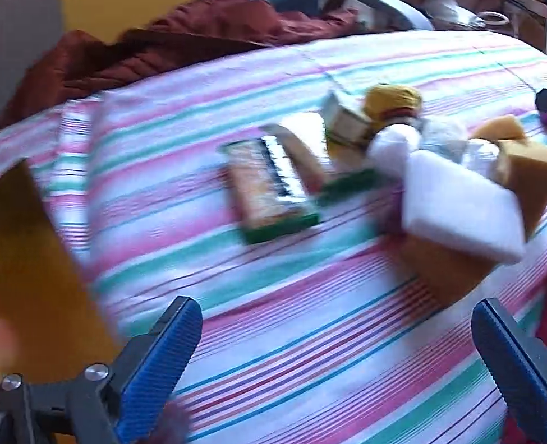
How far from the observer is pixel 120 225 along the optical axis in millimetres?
286

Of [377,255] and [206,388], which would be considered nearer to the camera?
[206,388]

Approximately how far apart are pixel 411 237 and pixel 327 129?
0.474 ft

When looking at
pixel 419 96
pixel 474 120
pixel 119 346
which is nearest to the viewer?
pixel 119 346

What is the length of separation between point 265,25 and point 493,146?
0.471 m

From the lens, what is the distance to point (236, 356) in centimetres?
21.5

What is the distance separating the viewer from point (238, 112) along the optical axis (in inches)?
14.92

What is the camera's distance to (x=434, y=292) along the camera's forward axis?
0.228 meters

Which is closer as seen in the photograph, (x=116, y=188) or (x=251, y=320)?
(x=251, y=320)

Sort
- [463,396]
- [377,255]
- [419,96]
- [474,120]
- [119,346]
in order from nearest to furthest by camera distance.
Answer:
1. [463,396]
2. [119,346]
3. [377,255]
4. [419,96]
5. [474,120]

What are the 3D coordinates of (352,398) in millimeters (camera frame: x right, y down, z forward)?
(45, 112, 192)

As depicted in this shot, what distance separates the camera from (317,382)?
0.201m

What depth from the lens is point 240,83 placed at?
0.420 metres

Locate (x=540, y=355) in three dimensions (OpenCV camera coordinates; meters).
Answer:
(0.066, 0.037, 0.064)

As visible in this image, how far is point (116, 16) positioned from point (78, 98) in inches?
17.51

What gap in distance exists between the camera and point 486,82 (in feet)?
1.415

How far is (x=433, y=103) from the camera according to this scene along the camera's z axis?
15.34 inches

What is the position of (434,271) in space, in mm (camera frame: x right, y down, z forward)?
(110, 36, 219)

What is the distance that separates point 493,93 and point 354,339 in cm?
43.0

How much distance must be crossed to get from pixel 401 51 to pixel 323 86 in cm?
18.6

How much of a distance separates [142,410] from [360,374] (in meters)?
0.163

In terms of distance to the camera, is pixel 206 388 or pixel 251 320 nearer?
pixel 206 388

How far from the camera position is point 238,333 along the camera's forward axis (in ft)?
0.739
